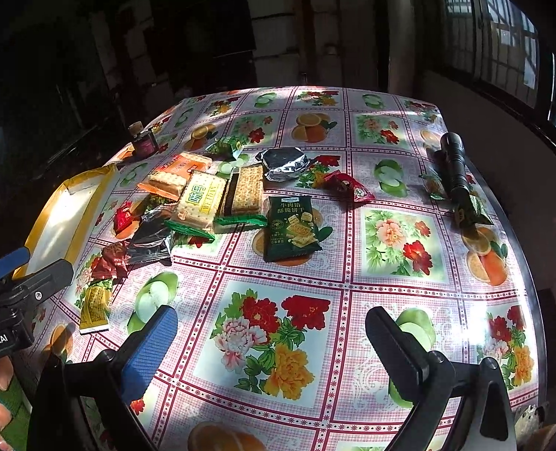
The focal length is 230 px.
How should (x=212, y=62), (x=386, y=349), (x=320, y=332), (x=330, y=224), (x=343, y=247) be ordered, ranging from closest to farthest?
(x=386, y=349) → (x=320, y=332) → (x=343, y=247) → (x=330, y=224) → (x=212, y=62)

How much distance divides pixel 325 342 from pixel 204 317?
108 millimetres

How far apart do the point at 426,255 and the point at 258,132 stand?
357 millimetres

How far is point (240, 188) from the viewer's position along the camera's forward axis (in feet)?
0.909

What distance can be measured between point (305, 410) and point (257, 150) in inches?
14.82

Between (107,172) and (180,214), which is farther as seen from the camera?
(107,172)

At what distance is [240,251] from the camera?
23.5cm

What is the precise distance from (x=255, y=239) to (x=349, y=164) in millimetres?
196

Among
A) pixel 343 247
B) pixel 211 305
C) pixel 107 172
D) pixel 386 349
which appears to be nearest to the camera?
pixel 386 349

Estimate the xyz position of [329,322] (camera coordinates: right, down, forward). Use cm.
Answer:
(4.3, 7.9, 17.1)

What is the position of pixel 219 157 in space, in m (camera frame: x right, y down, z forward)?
(-0.103, -0.123, 0.383)

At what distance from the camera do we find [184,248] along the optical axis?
0.806ft

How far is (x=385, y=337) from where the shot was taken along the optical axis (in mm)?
80

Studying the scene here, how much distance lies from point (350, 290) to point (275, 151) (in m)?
0.227

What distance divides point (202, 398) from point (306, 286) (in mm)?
134

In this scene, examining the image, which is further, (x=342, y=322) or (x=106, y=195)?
(x=106, y=195)

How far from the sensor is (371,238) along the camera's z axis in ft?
0.746

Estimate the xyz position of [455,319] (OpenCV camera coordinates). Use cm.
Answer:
(16.7, 8.3, 14.9)

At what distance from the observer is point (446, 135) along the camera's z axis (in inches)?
11.75

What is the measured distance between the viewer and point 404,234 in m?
0.225

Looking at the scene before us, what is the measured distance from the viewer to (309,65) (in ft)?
5.919

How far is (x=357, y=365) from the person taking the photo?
14.2 cm
